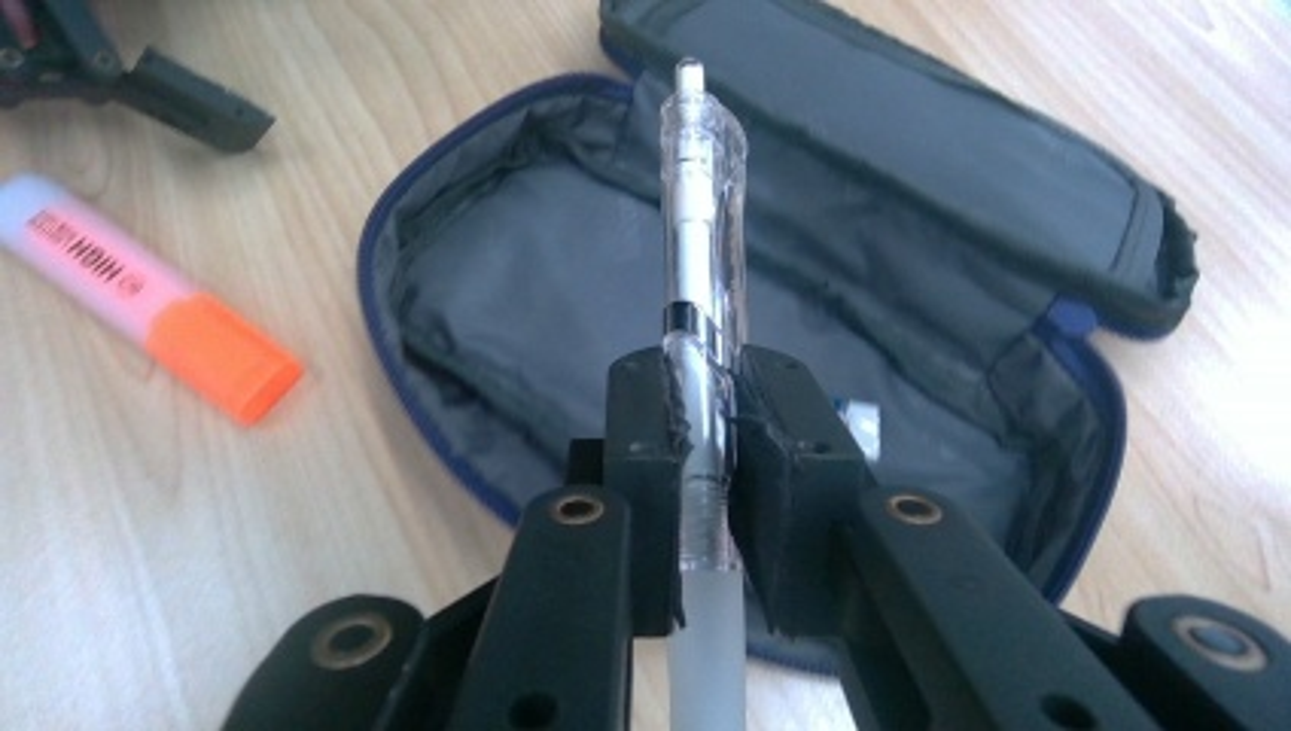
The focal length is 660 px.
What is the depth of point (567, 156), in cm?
23.9
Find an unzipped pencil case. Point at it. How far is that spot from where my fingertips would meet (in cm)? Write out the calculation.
Where the fingertips would meet: at (696, 403), depth ≈ 11.2 cm
Unzipped pencil case: at (851, 287), depth ≈ 22.5 cm
Forward = object depth − fingertip depth = 22.5 − 11.2 = 11.3 cm
Right of the fingertips ≈ 6.1 cm
Down from the fingertips ≈ -3.3 cm
Straight-line distance = √(forward² + right² + down²) = √(11.3² + 6.1² + (-3.3)²) = 13.3 cm
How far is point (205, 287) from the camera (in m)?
0.222
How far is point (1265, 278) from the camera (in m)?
0.250
